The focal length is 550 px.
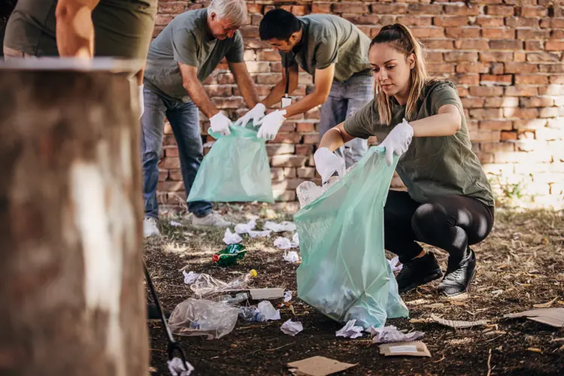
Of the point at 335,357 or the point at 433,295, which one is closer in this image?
the point at 335,357

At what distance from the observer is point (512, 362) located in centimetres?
158

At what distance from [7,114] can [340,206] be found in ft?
4.37

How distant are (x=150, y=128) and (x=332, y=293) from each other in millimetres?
2060

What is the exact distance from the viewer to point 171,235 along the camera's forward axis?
3.53 meters

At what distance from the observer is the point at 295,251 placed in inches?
123

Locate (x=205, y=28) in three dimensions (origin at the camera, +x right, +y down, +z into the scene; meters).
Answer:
(-0.46, -0.95, 3.30)

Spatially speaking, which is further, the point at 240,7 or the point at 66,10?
the point at 240,7

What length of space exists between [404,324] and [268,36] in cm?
180

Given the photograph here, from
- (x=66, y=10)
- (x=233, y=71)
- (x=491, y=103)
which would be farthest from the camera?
(x=491, y=103)

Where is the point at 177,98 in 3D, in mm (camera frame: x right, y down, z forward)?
(-670, -569, 3535)

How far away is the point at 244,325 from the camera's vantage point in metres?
1.99

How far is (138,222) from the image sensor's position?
2.94ft

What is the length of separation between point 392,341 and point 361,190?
50 cm

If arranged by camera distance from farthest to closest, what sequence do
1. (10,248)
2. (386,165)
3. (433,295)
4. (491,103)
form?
(491,103)
(433,295)
(386,165)
(10,248)

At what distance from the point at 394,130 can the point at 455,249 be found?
22.8 inches

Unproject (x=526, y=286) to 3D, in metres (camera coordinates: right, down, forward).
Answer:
(1.06, 0.43, 2.40)

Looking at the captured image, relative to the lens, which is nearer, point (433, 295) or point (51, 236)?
point (51, 236)

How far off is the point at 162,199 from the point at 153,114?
0.88 meters

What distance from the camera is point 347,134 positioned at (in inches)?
96.3

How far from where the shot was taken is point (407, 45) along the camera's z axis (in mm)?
2113

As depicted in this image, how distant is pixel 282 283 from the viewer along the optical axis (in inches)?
99.7

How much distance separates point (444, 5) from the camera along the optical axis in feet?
14.1
